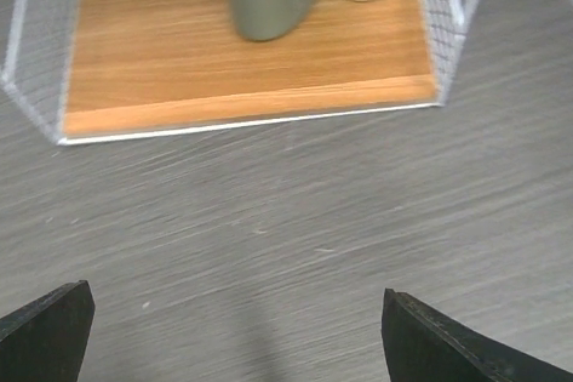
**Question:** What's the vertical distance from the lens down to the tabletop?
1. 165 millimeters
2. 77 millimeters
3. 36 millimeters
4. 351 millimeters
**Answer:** 4.

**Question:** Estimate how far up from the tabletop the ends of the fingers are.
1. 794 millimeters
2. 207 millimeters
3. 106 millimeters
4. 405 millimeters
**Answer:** 2.

